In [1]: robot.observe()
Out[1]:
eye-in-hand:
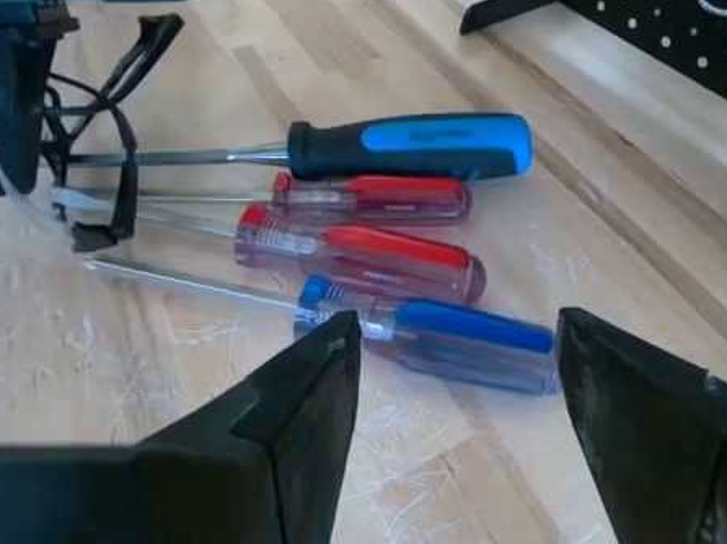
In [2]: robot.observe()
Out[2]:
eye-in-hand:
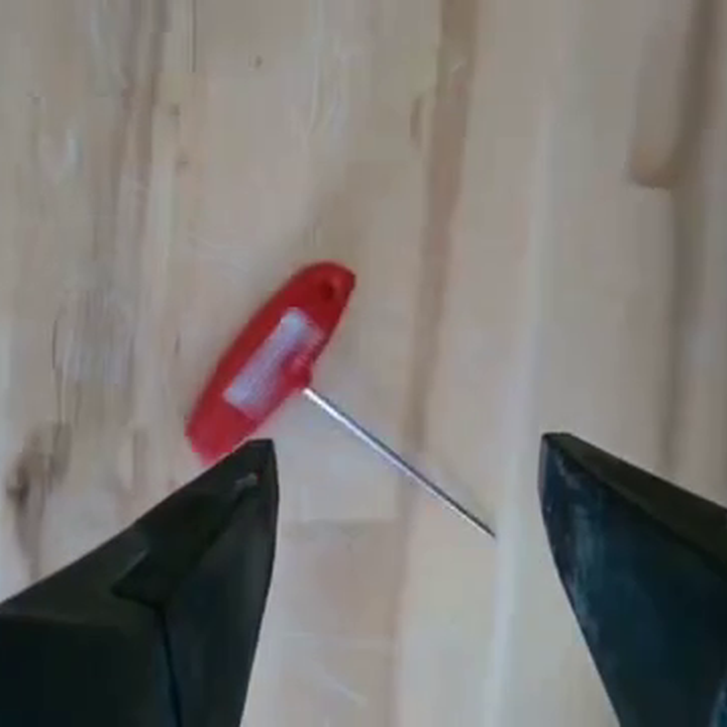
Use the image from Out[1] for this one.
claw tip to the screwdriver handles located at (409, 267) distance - 11.1 cm
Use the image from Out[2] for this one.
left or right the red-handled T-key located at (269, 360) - left
